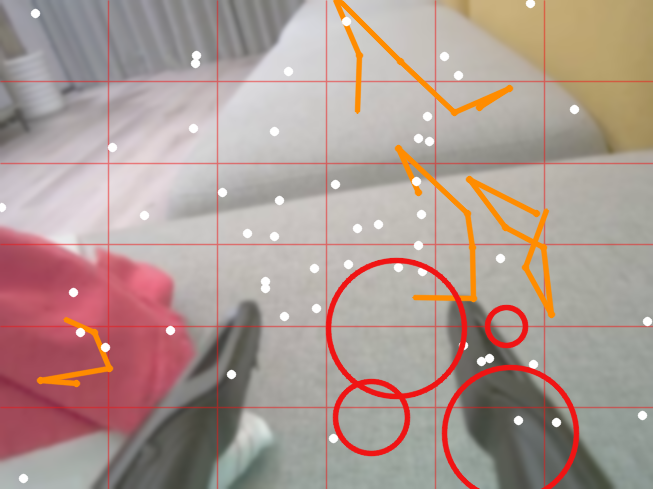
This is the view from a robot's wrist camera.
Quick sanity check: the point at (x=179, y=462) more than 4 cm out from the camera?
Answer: yes
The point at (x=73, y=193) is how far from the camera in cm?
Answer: 170.0
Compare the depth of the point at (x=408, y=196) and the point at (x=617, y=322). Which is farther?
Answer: point at (x=408, y=196)
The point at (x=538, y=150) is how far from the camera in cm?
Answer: 51.0
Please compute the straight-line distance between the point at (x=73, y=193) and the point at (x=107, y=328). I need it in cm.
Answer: 176.8
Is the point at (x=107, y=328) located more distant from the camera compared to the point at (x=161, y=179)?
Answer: no
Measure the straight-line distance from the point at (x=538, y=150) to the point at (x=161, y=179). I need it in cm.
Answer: 138.7
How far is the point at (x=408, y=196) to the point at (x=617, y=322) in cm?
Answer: 19.1
